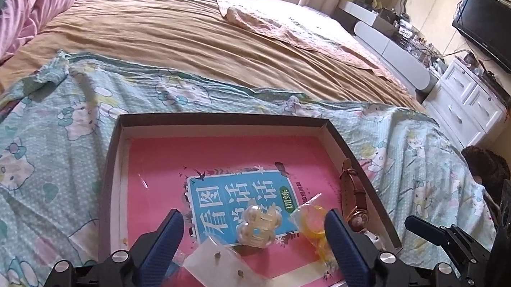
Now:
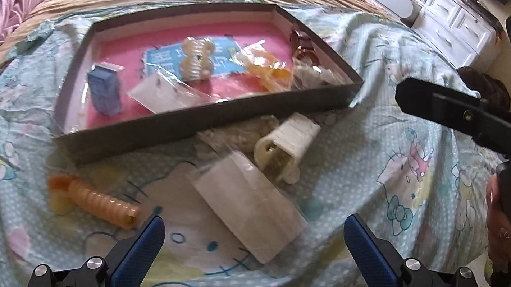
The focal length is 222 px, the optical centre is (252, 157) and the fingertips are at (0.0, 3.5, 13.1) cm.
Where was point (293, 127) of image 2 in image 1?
out of view
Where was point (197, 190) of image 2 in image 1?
out of view
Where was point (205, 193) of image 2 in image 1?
out of view
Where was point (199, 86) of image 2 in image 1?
[257, 256]
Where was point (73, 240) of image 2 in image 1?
out of view
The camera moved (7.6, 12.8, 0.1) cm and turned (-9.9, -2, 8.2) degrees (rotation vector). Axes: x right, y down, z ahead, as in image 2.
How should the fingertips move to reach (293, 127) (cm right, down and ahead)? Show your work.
In image 1: out of view, so can't triangulate
Depth by eye ~ 16.4 cm
Right of the camera = (x - centre x) * depth / focal length = (293 - 252) * 16.4 / 222 = 3.0 cm
Down from the camera = (y - centre y) * depth / focal length = (127 - 157) * 16.4 / 222 = -2.2 cm
From the fingertips = (right, down, depth) - fingertips = (3.0, -2.2, 16.4) - (0.0, 3.5, 13.1) = (3.0, -5.7, 3.3) cm
Between the fingers? no
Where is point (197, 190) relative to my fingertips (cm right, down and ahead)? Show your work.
In image 1: out of view, so can't triangulate
Depth by eye ~ 13.9 cm
Right of the camera = (x - centre x) * depth / focal length = (197 - 252) * 13.9 / 222 = -3.4 cm
Down from the camera = (y - centre y) * depth / focal length = (190 - 157) * 13.9 / 222 = 2.1 cm
From the fingertips = (right, down, depth) - fingertips = (-3.4, 2.1, 13.9) - (0.0, 3.5, 13.1) = (-3.4, -1.4, 0.8) cm
Between the fingers? maybe
